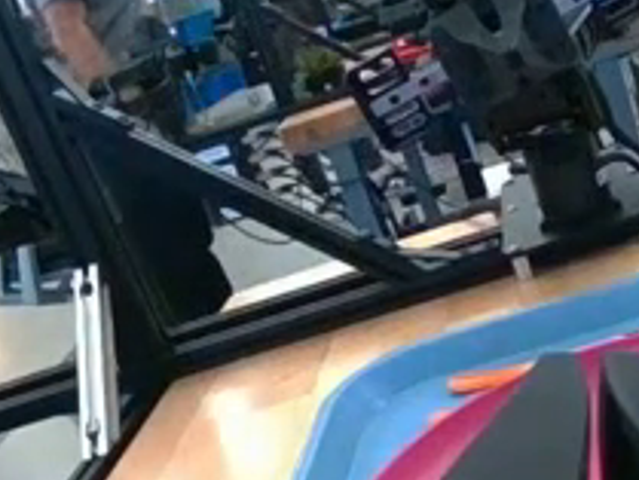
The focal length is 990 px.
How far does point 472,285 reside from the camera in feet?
2.521

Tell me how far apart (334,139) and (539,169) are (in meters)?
1.241

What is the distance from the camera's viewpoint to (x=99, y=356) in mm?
749

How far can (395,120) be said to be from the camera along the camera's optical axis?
0.599 m

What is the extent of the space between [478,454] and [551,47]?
0.525 m

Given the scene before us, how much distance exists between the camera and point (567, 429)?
0.080 m

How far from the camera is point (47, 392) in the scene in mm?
857

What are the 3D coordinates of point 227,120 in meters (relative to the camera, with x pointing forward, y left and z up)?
(2.135, 0.178, 0.248)

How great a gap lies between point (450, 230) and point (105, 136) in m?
0.292

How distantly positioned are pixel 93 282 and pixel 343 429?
0.277m

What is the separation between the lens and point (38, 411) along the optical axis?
860 mm

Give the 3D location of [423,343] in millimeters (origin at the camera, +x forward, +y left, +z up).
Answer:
(639, -69, -67)

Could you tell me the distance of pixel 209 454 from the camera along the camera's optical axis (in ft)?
2.165

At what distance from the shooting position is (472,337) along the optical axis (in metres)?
0.627

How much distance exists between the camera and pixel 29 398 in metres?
0.863

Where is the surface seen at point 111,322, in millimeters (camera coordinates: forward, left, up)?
(774, 148, -61)
